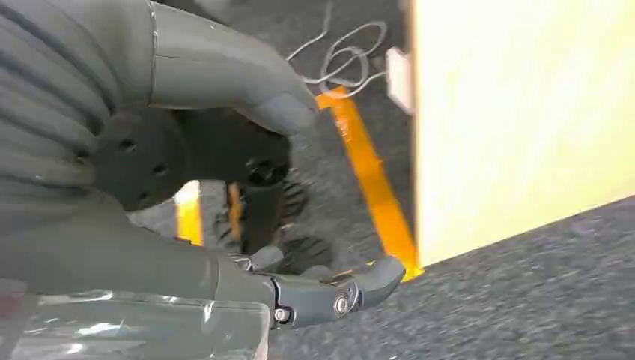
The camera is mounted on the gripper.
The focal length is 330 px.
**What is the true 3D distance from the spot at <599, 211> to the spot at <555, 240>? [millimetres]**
Close to 109 mm.

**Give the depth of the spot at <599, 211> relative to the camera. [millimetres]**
Estimated at 652 mm.

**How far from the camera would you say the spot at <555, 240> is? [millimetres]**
Somewhere near 646 mm.

